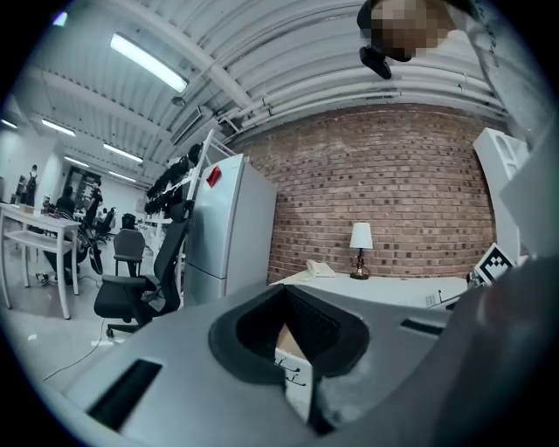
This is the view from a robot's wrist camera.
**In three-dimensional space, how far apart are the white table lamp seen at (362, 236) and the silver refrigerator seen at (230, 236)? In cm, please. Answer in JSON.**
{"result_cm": 84.4}

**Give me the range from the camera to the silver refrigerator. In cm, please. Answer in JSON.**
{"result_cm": 77.8}

